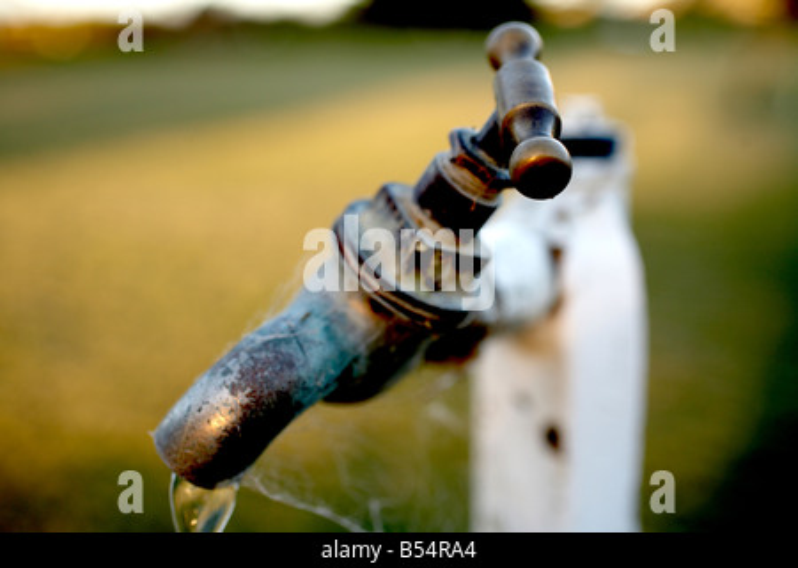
1. Please tell me whether the faucet lever or the white painted standpipe is farther from the camera. Answer in a sentence.
The white painted standpipe is deeper.
2. the outdoor water tap further than 60 centimeters from cam
Reply YES or NO.
NO
3. The spot at (323, 347) — depth? Answer in a sentence.
It's roughly 25.7 centimeters from the lens.
4. From this vantage point, how far off is the spot at (600, 224)? Answer in a sentence.
I'd say 34.4 centimeters.
5. camera to the drip of water distance pls
Answer in a sentence.
It's 27.5 centimeters away.
6. Along the viewing direction, how far away is the spot at (309, 311)? Tell me briefly.
26.2 centimeters.
7. From this vantage point, how far off is the spot at (557, 162)? Answer in a sentence.
I'd say 22.1 centimeters.
8. need distance the white painted standpipe at (564, 354) to the outdoor water tap at (389, 279)
Tell me briefly.
Straight line: 10.3 centimeters.
